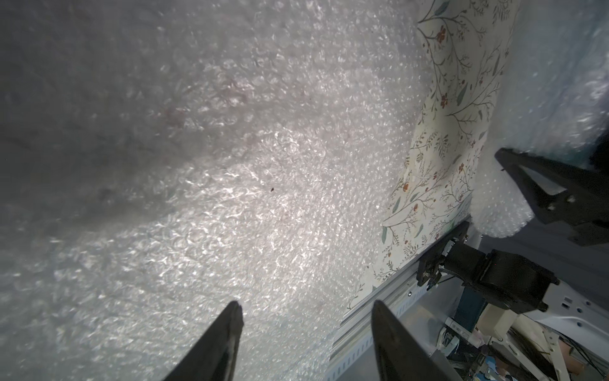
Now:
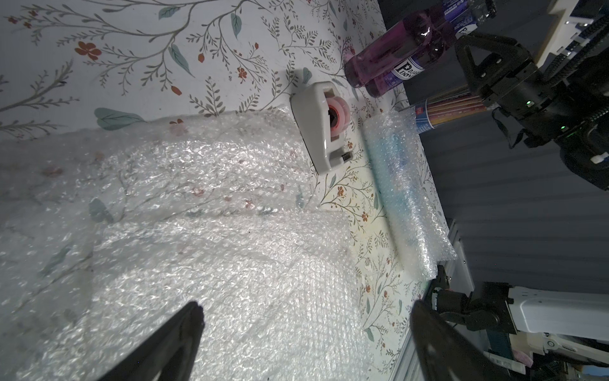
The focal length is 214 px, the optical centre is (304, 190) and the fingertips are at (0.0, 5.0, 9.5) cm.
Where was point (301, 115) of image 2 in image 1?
out of view
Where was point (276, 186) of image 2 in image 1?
out of view
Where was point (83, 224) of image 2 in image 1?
out of view
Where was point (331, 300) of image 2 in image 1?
[374, 160]
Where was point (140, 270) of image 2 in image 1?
out of view
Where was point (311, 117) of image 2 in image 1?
out of view
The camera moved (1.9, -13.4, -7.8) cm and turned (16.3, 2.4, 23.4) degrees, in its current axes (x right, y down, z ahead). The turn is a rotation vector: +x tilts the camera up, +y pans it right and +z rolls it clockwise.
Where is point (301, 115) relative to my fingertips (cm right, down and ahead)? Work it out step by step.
In image 1: out of view, so can't triangulate
Depth ≈ 30.4 cm
Right of the camera ≈ -0.4 cm
Down from the camera ≈ -10.0 cm
Offset = (right, down, depth) − fingertips = (-0.4, -10.0, 30.4) − (0.0, 5.0, 9.5) = (-0.4, -15.0, 20.9) cm
Would closing now pinch that exact spot? no
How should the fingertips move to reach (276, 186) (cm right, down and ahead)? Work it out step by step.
In image 1: out of view, so can't triangulate
Depth ≈ 27.4 cm
Right of the camera = (x − centre x) × depth ÷ focal length = (276 − 304) × 27.4 ÷ 214 = -3.6 cm
Down from the camera = (y − centre y) × depth ÷ focal length = (186 − 190) × 27.4 ÷ 214 = -0.5 cm
Offset = (right, down, depth) − fingertips = (-3.6, -0.5, 27.4) − (0.0, 5.0, 9.5) = (-3.6, -5.5, 17.9) cm
Would closing now pinch that exact spot? no
